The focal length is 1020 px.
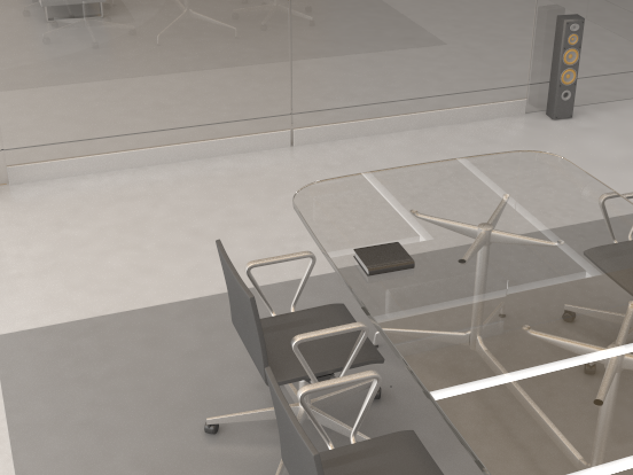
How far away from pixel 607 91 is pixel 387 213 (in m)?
3.69

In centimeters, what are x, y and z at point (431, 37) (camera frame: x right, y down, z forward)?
(74, -128, 648)

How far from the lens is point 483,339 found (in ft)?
10.9

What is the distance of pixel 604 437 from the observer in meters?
2.87

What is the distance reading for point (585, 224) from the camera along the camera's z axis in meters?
4.01

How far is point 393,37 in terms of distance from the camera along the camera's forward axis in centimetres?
639

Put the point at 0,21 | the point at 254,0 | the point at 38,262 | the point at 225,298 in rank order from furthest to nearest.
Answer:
1. the point at 254,0
2. the point at 0,21
3. the point at 38,262
4. the point at 225,298

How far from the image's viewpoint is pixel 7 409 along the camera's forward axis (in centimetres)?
417

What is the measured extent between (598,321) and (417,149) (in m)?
3.19

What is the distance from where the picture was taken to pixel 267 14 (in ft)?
19.8

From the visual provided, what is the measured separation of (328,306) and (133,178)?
241cm

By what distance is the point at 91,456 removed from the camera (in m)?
3.91

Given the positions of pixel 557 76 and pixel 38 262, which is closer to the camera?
pixel 38 262

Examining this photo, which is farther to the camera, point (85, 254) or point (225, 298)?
point (85, 254)

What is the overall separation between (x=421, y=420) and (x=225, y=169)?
8.50 feet

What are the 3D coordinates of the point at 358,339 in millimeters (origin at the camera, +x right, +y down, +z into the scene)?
(148, 356, 3571)

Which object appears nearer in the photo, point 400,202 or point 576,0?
point 400,202

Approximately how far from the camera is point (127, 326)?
4.68 metres

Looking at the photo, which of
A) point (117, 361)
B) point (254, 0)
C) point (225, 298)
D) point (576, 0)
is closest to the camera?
point (117, 361)

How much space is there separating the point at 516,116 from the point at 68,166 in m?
3.01

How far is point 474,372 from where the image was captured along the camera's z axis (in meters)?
3.15

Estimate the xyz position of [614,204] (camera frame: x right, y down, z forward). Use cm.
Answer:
(124, -14, 417)

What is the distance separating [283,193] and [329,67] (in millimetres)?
952
